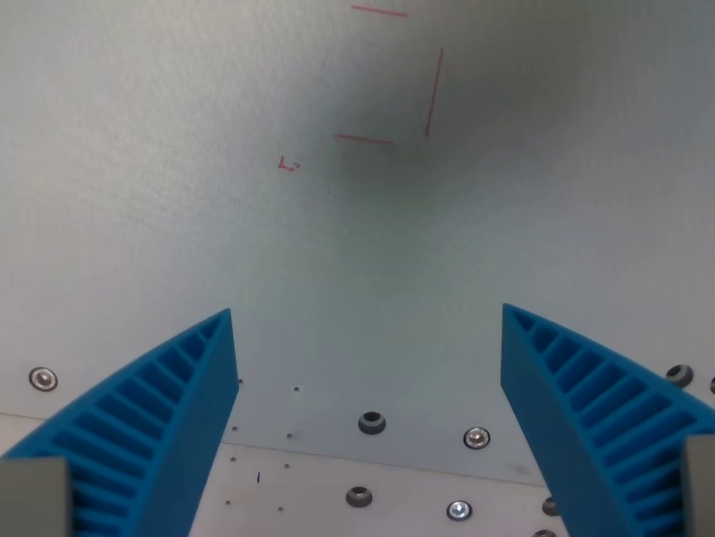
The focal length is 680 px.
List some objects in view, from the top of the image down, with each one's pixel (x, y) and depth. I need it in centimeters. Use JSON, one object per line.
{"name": "black rubber grommet", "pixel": [682, 375], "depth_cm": 43.2}
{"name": "silver metal screw", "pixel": [41, 378], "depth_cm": 43.2}
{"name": "black rubber grommet", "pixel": [370, 423], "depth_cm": 44.5}
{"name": "silver metal screw", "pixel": [475, 437], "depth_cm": 44.9}
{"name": "black rubber grommet", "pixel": [356, 497], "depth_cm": 46.6}
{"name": "black rubber grommet", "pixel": [549, 507], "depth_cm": 47.0}
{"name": "silver metal screw", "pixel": [460, 510], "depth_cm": 47.0}

